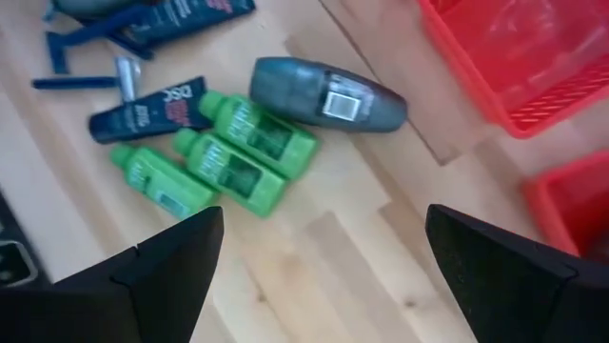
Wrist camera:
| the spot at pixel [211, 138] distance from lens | 24.4cm |
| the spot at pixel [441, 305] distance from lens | 23.2cm |
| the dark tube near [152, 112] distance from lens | 26.0cm |
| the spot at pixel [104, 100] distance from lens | 28.8cm |
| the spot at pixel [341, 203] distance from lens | 24.6cm |
